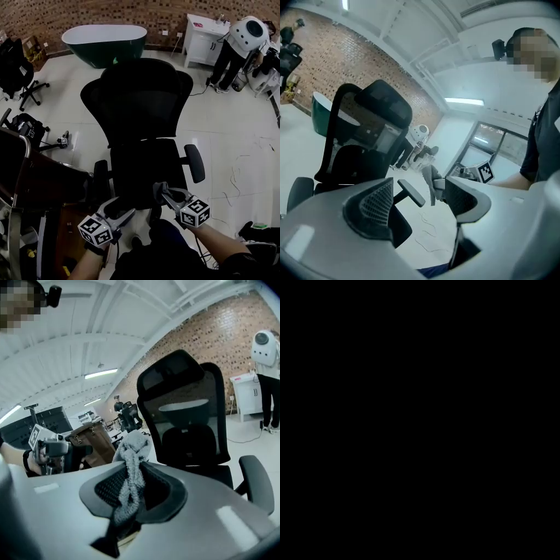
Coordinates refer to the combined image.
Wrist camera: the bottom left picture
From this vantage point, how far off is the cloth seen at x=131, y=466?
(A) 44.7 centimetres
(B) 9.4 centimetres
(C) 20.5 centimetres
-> (B)
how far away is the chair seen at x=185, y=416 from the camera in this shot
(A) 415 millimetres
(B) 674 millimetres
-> (A)
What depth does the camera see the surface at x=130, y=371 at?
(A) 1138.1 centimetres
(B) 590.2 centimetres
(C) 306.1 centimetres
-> (C)
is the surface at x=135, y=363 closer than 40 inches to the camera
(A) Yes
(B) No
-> (B)
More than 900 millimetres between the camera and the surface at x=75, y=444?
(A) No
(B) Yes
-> (A)
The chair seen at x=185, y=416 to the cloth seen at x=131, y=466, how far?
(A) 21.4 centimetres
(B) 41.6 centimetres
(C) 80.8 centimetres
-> (B)
